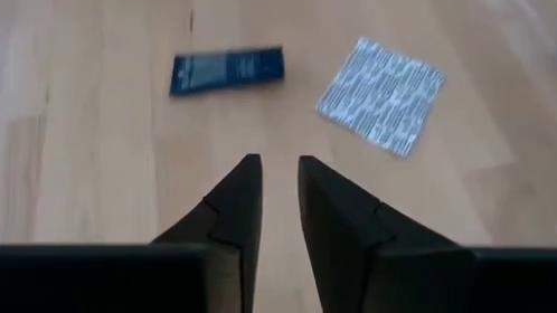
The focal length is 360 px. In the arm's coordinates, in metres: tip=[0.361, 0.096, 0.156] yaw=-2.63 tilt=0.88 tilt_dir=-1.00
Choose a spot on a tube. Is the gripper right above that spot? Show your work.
Tube: pixel (226, 69)
Going straight down, the gripper lands at: (282, 255)
Gap right in the picture ~ -0.041 m
Gap up in the picture ~ 0.147 m
Picture right, in the arm's axes = (cos(yaw), sin(yaw)) = (cos(-2.63), sin(-2.63)) = (-0.872, -0.490)
Picture up, in the arm's axes = (-sin(yaw), cos(yaw)) = (0.490, -0.872)
Move = gap right * picture right + gap up * picture up = -0.041 * (-0.872, -0.490) + 0.147 * (0.490, -0.872) = (0.108, -0.108) m
Goal = tip + move = (0.361, 0.096) + (0.108, -0.108) = (0.469, -0.012) m
Length of the move = sqrt(0.108**2 + (-0.108)**2) = 0.153 m
Lined up (within 0.02 m)? 0.153 >= 0.02, so no
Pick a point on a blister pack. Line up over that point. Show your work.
Blister pack: pixel (381, 95)
Going straight down, the gripper lands at: (282, 255)
Gap right in the picture ~ 0.091 m
Gap up in the picture ~ 0.129 m
Picture right, in the arm's axes = (cos(yaw), sin(yaw)) = (cos(-2.63), sin(-2.63)) = (-0.872, -0.490)
Picture up, in the arm's axes = (-sin(yaw), cos(yaw)) = (0.490, -0.872)
Move = gap right * picture right + gap up * picture up = 0.091 * (-0.872, -0.490) + 0.129 * (0.490, -0.872) = (-0.016, -0.157) m
Goal = tip + move = (0.361, 0.096) + (-0.016, -0.157) = (0.345, -0.061) m
Length of the move = sqrt((-0.016)**2 + (-0.157)**2) = 0.158 m
Lined up before moving (within 0.02 m)? 0.158 >= 0.02, so no
